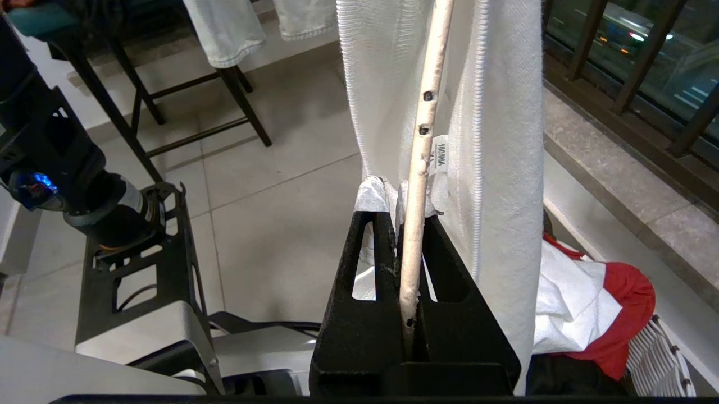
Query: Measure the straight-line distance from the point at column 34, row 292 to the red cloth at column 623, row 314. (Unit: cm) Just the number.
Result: 157.4
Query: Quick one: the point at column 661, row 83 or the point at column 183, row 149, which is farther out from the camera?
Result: point at column 183, row 149
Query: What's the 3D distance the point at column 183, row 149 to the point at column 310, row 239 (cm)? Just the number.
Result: 74.6
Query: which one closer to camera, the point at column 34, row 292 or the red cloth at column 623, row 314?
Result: red cloth at column 623, row 314
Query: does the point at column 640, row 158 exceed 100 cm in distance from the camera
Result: No.
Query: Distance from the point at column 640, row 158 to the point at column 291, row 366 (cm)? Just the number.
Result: 72.7
